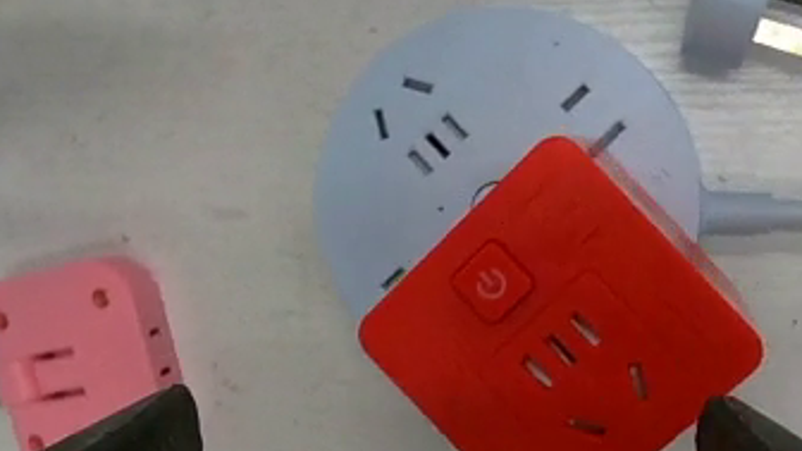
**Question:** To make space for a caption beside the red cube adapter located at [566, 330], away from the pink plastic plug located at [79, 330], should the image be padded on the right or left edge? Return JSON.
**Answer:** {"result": "right"}

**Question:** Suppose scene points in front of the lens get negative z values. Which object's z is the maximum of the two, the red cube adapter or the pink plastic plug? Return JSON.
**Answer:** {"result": "the red cube adapter"}

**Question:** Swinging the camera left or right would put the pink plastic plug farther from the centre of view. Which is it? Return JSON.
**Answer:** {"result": "right"}

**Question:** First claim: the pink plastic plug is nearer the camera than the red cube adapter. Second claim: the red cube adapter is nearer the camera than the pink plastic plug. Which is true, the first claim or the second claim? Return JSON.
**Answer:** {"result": "the second claim"}

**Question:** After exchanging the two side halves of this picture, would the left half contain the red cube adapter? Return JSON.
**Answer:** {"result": "yes"}

